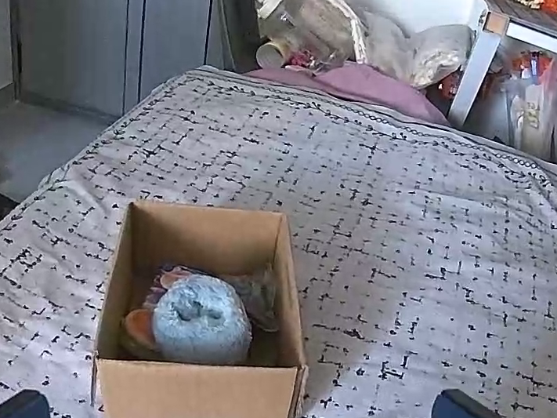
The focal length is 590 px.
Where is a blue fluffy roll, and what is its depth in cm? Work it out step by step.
Position in the image: (200, 318)
Edge pixels: (153, 320), (248, 320)
Apparent size = 248 - 153 = 95 px
Real size: about 7.6 cm
Depth = focal length * real size / apparent size = 590 * 7.6 / 95 = 47.2 cm
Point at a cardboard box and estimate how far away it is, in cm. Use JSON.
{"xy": [256, 398], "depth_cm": 43.0}
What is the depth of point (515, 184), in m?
0.837
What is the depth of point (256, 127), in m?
0.883
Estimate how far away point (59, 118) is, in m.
1.819
